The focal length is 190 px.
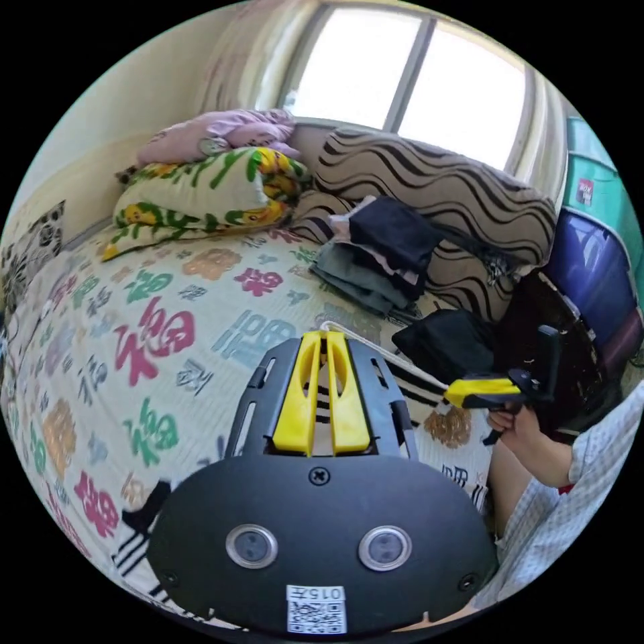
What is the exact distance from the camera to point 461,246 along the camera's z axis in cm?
60.0

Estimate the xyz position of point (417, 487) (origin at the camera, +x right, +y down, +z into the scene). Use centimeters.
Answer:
(2.8, 4.7, 4.0)

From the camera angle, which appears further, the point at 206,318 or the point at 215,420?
the point at 206,318

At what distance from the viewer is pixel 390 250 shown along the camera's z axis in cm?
40.9

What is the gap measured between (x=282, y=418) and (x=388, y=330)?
1.556ft

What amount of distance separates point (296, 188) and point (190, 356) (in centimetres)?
89.5

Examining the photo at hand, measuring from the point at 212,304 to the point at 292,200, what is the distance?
699 mm

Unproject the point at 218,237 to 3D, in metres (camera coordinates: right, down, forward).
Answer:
(-0.442, -0.377, 0.663)

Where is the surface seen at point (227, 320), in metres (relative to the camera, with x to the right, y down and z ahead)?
(-0.223, -0.019, 0.400)

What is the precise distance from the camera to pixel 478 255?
58.4 centimetres

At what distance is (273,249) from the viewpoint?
2.181ft

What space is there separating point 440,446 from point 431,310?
46.8cm

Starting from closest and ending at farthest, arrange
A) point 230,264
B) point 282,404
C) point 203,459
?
point 282,404 → point 203,459 → point 230,264

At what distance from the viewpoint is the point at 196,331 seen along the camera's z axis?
36.0cm

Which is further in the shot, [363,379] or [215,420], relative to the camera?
[215,420]

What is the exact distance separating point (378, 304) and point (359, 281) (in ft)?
0.275

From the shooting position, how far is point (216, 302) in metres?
0.431

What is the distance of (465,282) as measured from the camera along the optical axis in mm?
639

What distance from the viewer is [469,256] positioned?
599 mm

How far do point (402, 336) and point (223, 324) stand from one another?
1.305 ft

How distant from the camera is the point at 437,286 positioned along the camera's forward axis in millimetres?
697

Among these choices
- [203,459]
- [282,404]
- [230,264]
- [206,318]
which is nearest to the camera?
[282,404]

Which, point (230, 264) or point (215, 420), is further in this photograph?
point (230, 264)
